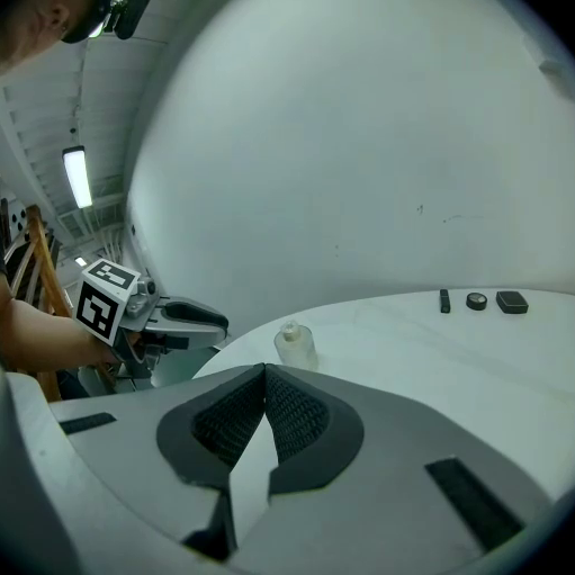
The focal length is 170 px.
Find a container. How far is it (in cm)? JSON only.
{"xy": [295, 346], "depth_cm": 27.1}
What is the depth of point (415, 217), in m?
0.325
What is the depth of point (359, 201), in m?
0.400
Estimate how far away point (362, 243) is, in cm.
44.2
